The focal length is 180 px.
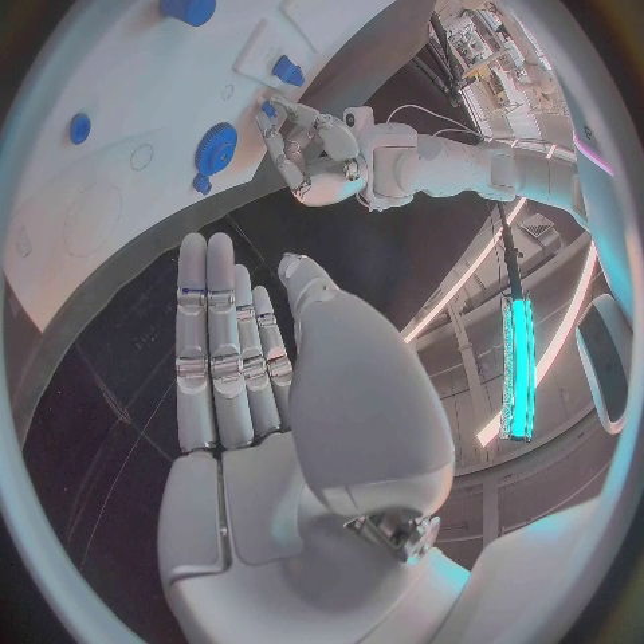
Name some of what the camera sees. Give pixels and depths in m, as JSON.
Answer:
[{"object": "blue gear", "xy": [212, 146], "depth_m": 0.151}]

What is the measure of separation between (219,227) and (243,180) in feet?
2.093

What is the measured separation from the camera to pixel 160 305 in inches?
22.17

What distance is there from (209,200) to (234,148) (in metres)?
0.113

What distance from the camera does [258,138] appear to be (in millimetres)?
233

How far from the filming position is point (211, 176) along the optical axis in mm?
210

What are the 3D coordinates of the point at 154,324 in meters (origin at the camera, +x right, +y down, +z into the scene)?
(-0.627, 0.009, 0.539)

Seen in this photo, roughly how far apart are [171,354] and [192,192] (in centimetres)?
60.5

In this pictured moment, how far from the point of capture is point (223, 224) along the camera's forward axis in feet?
2.718

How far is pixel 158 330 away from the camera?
548 millimetres

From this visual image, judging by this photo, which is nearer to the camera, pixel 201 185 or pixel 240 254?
pixel 201 185

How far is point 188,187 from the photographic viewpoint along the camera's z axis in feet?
0.587

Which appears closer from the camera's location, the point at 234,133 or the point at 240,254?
the point at 234,133

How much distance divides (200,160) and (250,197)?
0.909ft

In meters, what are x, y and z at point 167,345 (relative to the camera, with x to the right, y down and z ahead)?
(-0.582, 0.077, 0.564)

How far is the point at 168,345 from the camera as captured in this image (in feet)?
1.860

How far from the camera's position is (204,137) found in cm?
13.9
